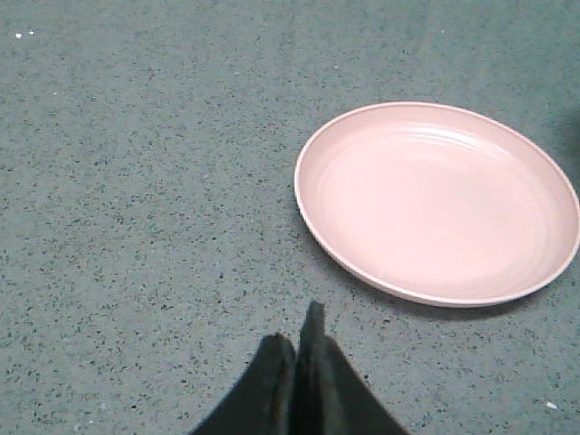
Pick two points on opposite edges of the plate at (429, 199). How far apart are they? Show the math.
Physical size ≈ 19.3 cm
Opposite edges: (296, 169), (578, 240)
Size in pixels = √((578 - 296)² + (240 - 169)²) = 291 px
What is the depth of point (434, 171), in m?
0.435
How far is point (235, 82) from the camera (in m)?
0.505
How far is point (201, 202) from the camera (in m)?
0.404
